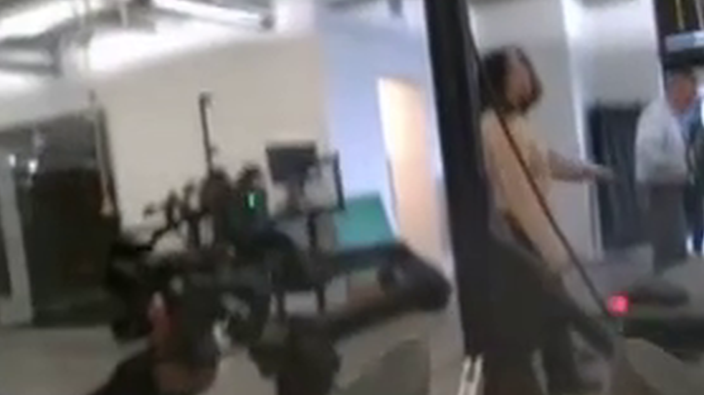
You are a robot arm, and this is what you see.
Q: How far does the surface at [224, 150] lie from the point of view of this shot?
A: 4.74 m
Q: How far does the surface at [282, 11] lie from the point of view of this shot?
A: 4.77 m
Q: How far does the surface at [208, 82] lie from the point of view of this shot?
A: 4.76 m
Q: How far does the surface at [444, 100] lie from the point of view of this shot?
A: 0.80 m
